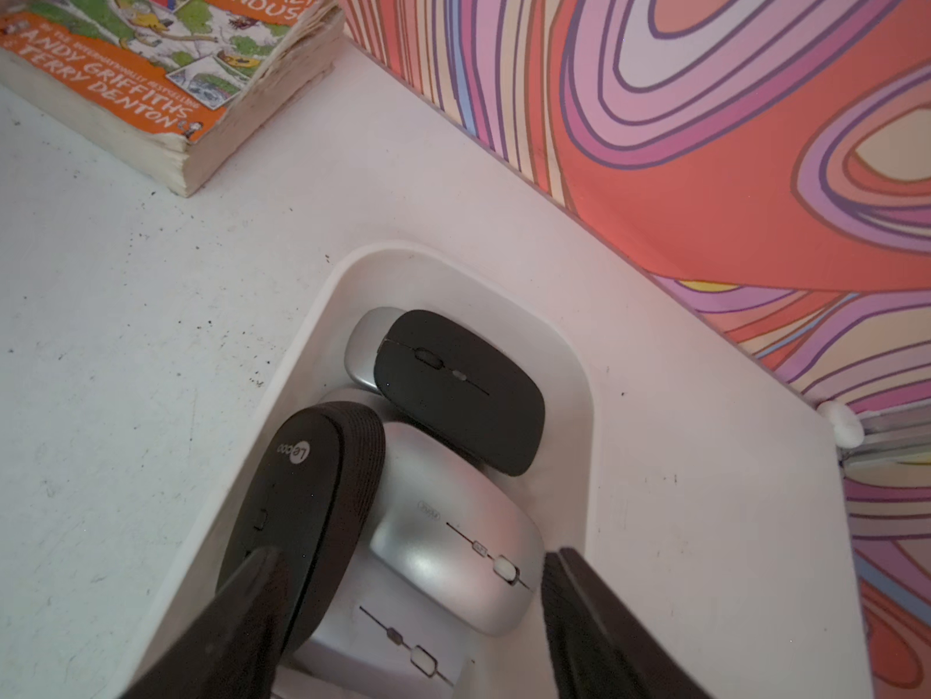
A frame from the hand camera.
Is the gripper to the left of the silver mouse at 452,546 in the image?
Yes
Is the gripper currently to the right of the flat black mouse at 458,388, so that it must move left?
No
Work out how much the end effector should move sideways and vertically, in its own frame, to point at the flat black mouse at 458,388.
Move 17 millimetres right and 23 millimetres down.
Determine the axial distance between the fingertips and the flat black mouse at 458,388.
116 millimetres forward.
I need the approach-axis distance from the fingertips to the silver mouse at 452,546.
That'd be 64 millimetres.
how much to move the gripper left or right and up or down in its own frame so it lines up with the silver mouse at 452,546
It's 12 millimetres right and 72 millimetres down.
